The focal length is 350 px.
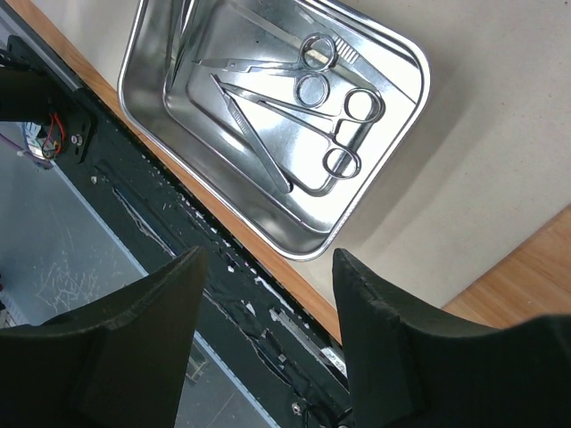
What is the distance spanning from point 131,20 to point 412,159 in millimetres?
309

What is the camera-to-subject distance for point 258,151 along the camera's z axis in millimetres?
298

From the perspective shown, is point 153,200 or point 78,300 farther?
point 78,300

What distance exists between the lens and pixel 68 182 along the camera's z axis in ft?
1.53

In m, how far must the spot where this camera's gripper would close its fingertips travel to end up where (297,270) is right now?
0.16

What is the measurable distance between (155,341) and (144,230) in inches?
13.28

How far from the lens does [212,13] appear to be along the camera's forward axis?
0.30 meters

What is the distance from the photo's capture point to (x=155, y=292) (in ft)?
0.31

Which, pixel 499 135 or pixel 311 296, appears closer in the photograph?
pixel 499 135

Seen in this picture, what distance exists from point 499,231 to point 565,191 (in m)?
0.04

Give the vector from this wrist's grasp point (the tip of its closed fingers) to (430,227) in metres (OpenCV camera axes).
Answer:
(0.109, -0.008, 0.091)

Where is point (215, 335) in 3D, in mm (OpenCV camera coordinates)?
(-74, 135, 377)

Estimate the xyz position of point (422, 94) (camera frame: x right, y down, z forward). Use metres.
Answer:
(0.076, -0.064, 0.188)

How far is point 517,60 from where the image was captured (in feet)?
0.65

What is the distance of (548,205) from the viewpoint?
20.3 cm

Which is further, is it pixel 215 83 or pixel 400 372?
pixel 215 83

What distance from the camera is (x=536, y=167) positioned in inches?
7.98

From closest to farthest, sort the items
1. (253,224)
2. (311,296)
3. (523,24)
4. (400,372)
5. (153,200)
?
(400,372) < (523,24) < (253,224) < (311,296) < (153,200)

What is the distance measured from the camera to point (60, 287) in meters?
0.54

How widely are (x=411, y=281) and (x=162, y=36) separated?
297mm

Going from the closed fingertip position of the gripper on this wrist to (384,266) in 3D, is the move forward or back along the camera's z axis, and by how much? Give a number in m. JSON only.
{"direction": "forward", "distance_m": 0.113}

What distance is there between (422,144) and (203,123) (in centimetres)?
19.5

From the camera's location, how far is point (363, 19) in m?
0.23

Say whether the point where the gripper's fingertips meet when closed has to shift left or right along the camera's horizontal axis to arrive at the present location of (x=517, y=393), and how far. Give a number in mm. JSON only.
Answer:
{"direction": "right", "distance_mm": 33}

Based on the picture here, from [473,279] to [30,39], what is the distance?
577mm

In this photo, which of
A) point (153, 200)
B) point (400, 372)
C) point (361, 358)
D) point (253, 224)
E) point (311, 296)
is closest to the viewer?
point (400, 372)

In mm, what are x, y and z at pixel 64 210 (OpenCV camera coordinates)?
(-309, -1, 486)
